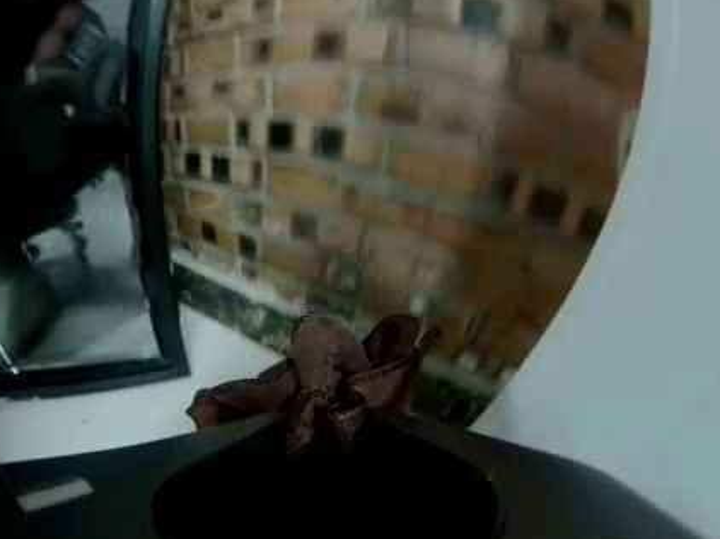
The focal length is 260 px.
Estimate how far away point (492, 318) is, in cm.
30.7
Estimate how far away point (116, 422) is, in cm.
30.6
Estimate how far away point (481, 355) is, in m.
0.332
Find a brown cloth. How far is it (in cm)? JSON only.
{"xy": [333, 376], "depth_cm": 9.8}
